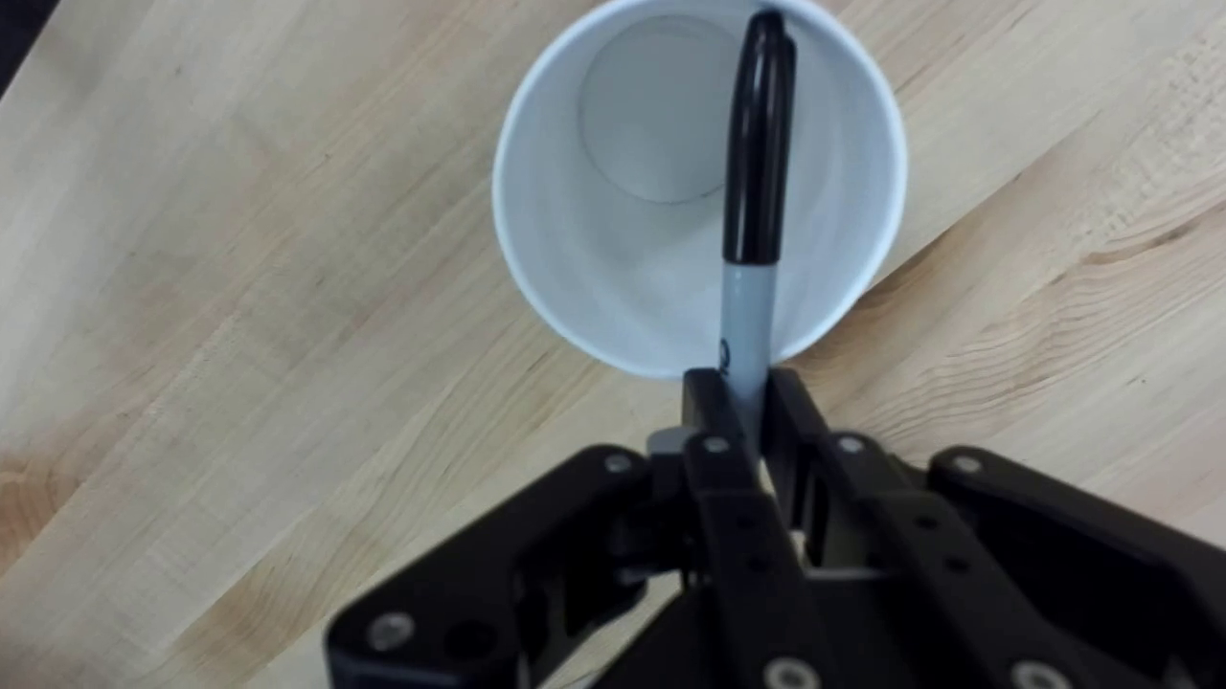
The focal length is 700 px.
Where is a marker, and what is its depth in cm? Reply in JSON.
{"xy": [760, 127], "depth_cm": 14.4}
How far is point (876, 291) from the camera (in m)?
0.270
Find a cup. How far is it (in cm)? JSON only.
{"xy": [610, 154], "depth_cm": 25.3}
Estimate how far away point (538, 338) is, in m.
0.288
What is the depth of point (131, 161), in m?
0.272
